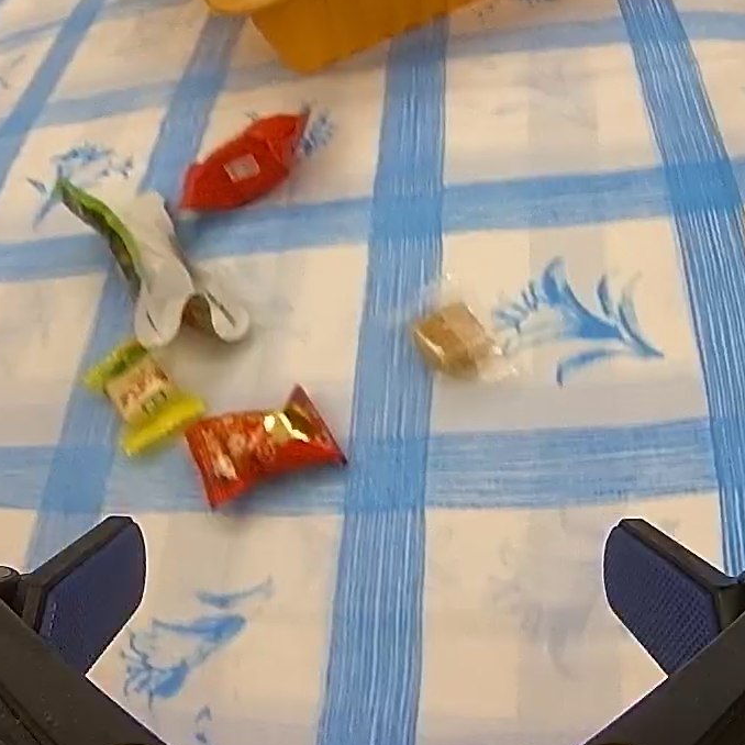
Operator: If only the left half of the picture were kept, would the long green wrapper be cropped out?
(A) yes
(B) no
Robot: (B) no
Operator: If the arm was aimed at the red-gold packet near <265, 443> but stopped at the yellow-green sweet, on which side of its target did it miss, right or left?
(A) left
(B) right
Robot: (A) left
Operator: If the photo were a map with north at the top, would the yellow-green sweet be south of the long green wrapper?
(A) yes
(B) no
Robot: (A) yes
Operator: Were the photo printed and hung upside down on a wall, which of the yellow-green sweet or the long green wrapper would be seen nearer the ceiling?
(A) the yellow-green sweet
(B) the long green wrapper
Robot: (A) the yellow-green sweet
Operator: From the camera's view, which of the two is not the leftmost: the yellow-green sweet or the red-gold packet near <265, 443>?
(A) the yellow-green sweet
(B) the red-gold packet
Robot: (B) the red-gold packet
